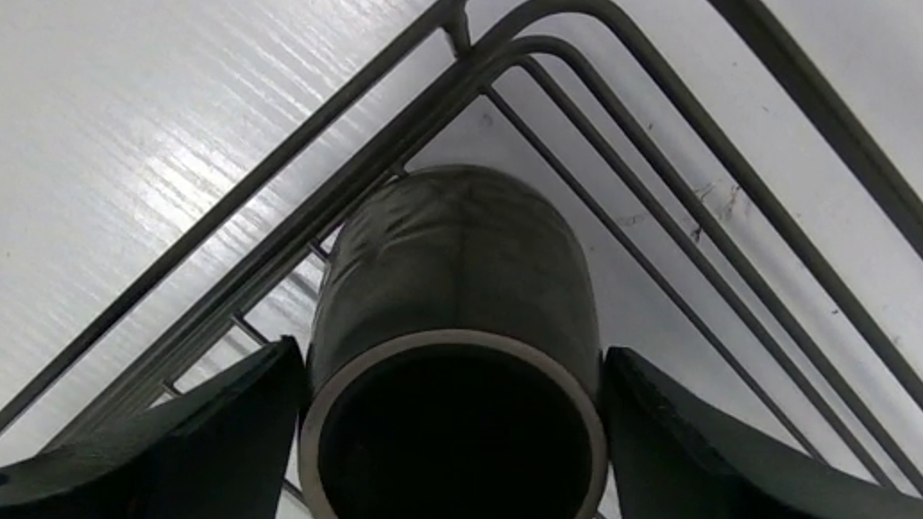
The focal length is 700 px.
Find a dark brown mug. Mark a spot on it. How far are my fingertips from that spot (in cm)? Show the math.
Where the fingertips would meet: pixel (450, 360), depth ≈ 14.9 cm
Dark brown mug: pixel (457, 290), depth ≈ 11.1 cm
Ahead = object depth − fingertip depth = 11.1 − 14.9 = -3.8 cm
Right of the fingertips ≈ 0.2 cm
Down from the fingertips ≈ -1.5 cm
Straight-line distance = √(ahead² + right² + down²) = √((-3.8)² + 0.2² + (-1.5)²) = 4.1 cm
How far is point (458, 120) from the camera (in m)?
0.19
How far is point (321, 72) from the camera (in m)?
0.19
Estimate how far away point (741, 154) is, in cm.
19.9
